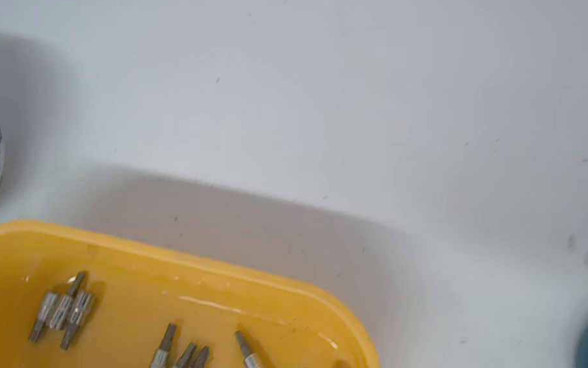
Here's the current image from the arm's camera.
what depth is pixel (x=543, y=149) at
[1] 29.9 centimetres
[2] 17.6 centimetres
1
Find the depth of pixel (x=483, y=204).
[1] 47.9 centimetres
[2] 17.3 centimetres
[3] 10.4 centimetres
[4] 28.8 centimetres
4
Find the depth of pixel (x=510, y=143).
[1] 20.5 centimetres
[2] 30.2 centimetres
2
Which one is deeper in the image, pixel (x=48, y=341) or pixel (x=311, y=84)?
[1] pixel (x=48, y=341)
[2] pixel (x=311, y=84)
2
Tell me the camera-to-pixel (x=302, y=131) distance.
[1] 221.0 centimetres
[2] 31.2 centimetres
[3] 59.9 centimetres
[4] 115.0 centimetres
2
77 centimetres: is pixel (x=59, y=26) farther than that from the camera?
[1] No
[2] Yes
1
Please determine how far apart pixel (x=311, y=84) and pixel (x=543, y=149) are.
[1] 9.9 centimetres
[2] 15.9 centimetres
2
